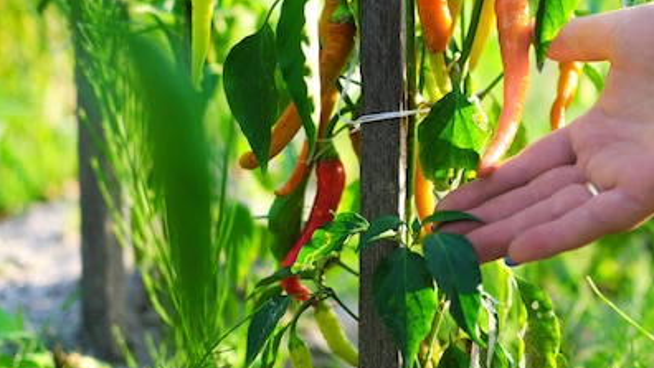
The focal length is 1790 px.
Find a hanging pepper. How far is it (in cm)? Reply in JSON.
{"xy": [511, 53], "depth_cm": 88.0}
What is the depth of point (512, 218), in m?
0.861
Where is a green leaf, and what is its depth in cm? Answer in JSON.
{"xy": [179, 184], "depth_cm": 54.9}
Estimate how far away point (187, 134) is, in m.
0.542
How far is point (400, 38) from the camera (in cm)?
87.4
